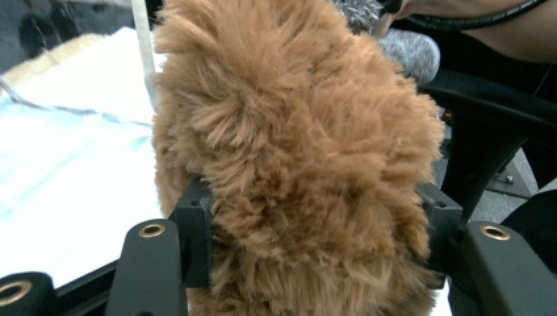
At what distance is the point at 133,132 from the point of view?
316 millimetres

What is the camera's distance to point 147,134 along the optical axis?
0.316m

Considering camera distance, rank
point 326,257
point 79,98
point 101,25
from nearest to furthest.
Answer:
1. point 326,257
2. point 79,98
3. point 101,25

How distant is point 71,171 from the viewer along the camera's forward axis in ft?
0.885

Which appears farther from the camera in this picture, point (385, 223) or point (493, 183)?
point (493, 183)

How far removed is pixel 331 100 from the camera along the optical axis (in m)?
0.079

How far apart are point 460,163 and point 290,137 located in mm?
458

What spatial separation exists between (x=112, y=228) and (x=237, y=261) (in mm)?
200

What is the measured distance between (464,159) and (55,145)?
53.2 centimetres

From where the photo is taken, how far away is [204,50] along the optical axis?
8.0 centimetres

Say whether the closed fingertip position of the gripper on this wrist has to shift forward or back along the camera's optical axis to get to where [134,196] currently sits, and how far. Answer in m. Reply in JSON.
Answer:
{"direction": "forward", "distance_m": 0.143}

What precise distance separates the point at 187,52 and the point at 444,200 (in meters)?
0.084

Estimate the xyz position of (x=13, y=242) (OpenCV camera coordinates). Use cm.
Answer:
(-20.2, 6.4, 21.6)

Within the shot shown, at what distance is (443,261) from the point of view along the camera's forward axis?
0.077 metres

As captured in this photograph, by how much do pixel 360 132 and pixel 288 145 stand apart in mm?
20

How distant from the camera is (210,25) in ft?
0.264

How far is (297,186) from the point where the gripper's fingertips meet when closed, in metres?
0.039

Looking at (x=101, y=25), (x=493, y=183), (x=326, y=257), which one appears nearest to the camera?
(x=326, y=257)

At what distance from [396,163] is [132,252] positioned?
0.068m

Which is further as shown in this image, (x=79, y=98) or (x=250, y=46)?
(x=79, y=98)

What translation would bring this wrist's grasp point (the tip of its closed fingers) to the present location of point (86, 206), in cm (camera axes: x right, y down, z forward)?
(-17.6, 3.4, 13.1)

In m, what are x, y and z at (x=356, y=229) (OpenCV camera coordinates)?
(0.020, 0.018, 0.074)

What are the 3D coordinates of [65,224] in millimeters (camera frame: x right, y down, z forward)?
(-174, 54, 231)

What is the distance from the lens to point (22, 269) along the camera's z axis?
0.203 metres

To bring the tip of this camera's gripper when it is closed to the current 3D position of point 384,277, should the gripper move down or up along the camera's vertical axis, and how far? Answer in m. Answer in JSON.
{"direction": "down", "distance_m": 0.024}

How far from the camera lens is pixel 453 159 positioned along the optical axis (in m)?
0.445

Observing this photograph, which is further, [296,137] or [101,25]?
[101,25]
